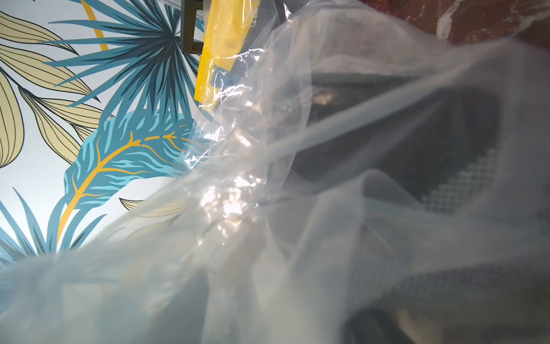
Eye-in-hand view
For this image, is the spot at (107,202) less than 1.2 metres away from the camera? yes
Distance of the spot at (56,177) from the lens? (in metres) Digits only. 0.49
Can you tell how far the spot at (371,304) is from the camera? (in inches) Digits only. 3
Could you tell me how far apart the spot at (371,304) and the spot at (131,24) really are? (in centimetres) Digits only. 70
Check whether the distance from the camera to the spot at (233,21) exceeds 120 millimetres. yes
